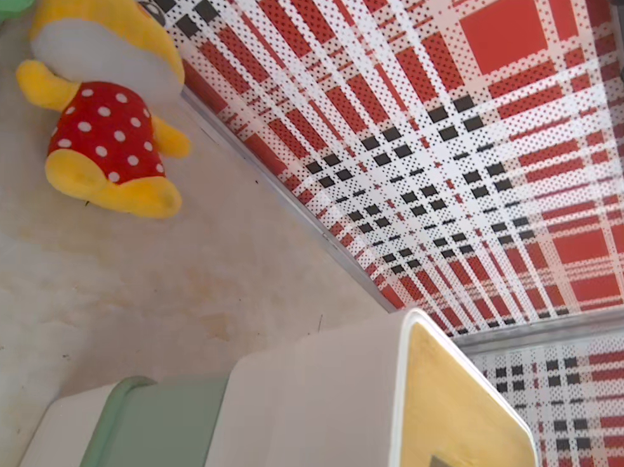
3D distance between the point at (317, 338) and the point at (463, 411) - 77 mm.
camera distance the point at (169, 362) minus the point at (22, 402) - 93 mm.
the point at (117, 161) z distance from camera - 389 mm.
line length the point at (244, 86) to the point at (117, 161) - 239 mm.
